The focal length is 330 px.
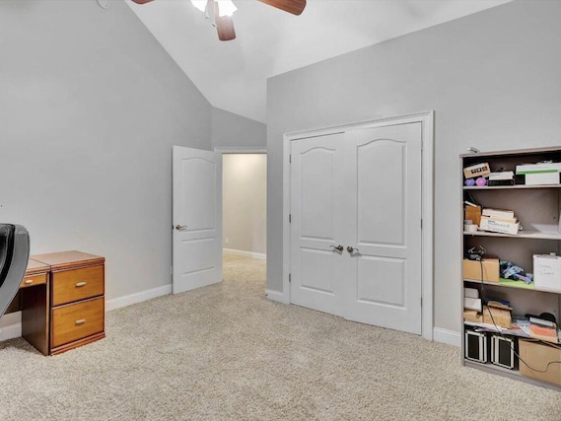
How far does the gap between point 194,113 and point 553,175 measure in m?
4.13

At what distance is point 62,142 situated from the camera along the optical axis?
11.1 ft

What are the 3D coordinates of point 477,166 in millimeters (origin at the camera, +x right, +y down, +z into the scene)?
(1486, -334, 2441)

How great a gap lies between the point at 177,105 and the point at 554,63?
3998 millimetres

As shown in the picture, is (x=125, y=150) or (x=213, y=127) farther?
(x=213, y=127)

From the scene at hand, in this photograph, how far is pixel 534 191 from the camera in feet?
7.98

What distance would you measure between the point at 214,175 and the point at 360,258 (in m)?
2.53

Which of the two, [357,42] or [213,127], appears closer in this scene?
[357,42]

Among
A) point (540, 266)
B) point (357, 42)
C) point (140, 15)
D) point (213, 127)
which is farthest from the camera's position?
point (213, 127)

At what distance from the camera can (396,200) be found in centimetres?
311

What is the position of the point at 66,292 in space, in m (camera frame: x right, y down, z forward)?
(-1.77, 0.68, 2.81)

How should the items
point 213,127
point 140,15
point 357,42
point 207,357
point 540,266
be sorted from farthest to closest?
point 213,127
point 140,15
point 357,42
point 207,357
point 540,266

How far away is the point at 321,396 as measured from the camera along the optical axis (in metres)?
2.10

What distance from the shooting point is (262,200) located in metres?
6.93

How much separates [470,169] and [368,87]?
1.36 meters

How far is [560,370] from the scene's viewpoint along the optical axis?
6.95ft

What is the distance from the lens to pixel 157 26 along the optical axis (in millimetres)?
3978

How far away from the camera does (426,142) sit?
115 inches

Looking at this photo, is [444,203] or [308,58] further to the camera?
[308,58]

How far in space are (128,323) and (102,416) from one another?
4.97 ft

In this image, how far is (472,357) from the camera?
2427 millimetres

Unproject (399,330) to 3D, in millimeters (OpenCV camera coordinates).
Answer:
(1138, 1145, 3114)

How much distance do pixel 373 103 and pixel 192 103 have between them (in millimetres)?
2602
